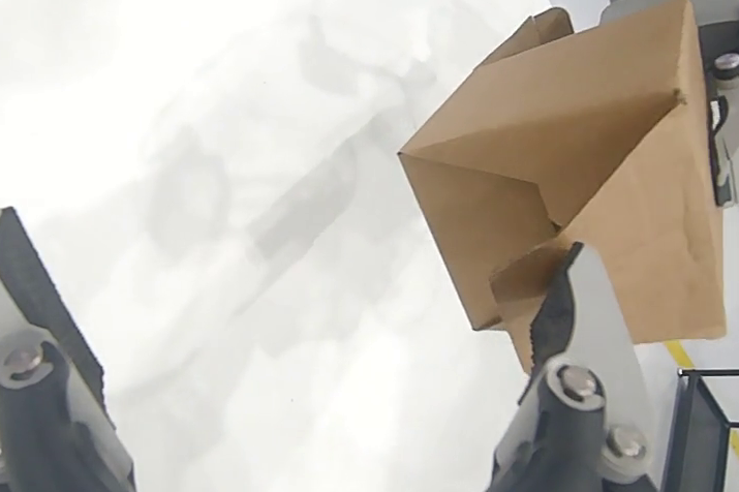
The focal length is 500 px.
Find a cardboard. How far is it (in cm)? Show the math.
Position in the image: (570, 136)
Opposite edges: (419, 205), (709, 165)
Span in pixels = √((709 - 419)² + (205 - 165)²) = 293 px
True span ≈ 8.2 cm
Distance from the camera = focal length × true span / span in pixels = 500 × 8.2 / 293 = 14.0 cm
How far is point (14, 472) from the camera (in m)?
0.063
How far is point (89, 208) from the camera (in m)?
0.234
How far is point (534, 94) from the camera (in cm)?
14.9
